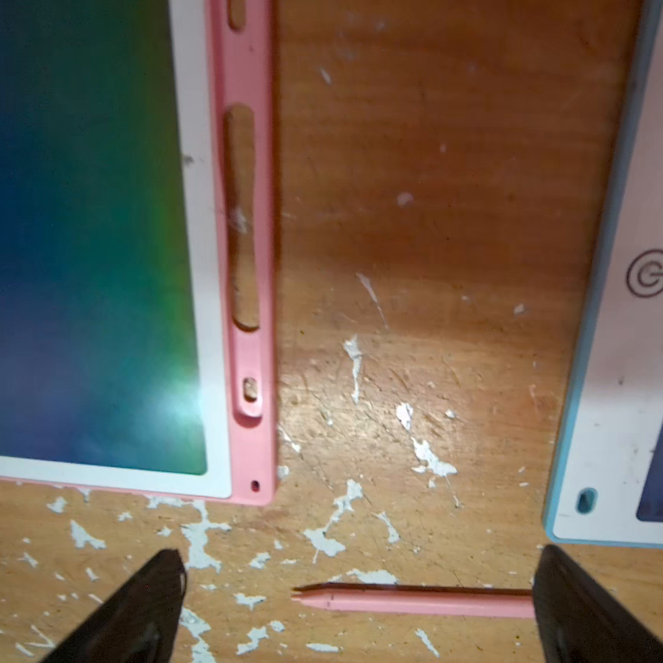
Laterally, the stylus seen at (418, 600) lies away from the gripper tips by 0.022 m right.
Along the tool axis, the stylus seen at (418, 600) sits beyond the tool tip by 0.040 m.
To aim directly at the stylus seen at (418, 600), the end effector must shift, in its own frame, down.
